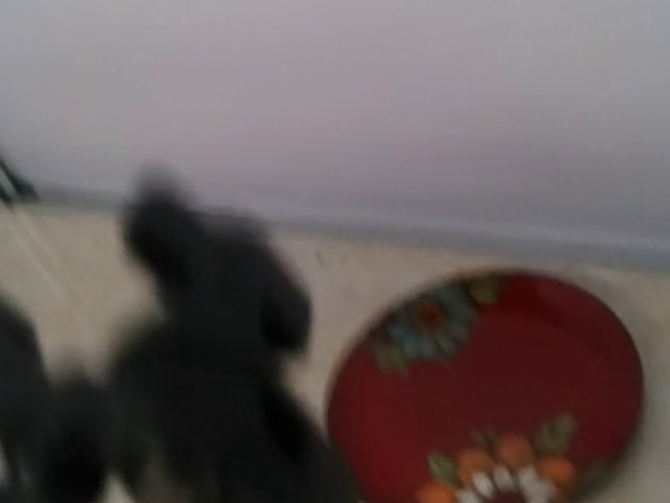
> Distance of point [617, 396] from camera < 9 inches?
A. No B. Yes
A
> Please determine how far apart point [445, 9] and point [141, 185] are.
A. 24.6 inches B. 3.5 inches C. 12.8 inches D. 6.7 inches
C
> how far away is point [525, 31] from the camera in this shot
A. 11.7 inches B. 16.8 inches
B
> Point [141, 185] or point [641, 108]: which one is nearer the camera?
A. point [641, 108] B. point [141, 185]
A
